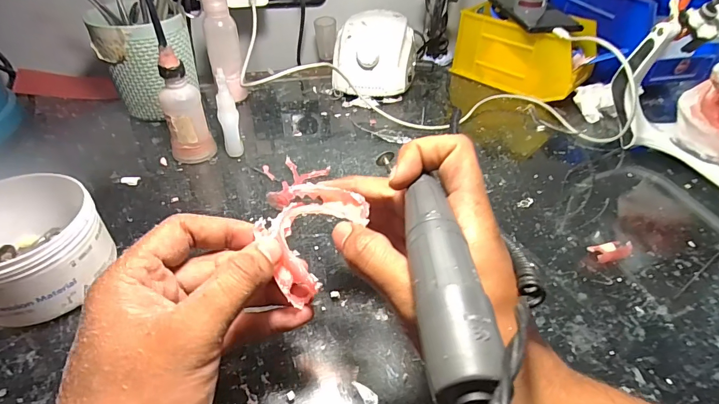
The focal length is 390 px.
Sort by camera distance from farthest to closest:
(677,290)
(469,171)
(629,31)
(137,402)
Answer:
(629,31) > (677,290) > (469,171) > (137,402)

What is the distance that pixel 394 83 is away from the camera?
0.50 meters

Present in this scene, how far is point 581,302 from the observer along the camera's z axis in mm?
291

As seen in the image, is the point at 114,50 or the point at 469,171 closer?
the point at 469,171

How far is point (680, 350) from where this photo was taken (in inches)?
10.43

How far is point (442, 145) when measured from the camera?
0.665 ft

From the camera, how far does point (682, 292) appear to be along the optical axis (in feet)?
0.98

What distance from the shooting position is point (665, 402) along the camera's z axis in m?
0.24

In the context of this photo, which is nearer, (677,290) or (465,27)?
(677,290)

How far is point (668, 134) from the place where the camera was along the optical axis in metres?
0.42

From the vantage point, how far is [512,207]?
37.1 centimetres

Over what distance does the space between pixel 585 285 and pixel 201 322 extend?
0.28 metres

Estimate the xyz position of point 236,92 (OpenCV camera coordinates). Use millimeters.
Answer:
(-152, -135, 489)

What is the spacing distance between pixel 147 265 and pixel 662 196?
50.4 centimetres

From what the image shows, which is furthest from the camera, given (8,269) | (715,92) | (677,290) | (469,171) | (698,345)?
(715,92)

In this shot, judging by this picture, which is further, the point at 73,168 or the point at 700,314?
the point at 73,168

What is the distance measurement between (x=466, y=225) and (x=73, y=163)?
395 millimetres

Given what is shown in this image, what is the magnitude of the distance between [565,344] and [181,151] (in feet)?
1.23

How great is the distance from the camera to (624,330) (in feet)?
0.90

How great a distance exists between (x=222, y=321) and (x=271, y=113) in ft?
1.20

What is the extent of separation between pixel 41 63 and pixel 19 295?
1.332ft

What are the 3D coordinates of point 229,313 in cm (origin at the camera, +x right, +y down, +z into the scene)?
(-5.6, 4.8, 16.7)

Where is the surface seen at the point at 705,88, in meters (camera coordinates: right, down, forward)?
(0.338, -0.110, 0.384)
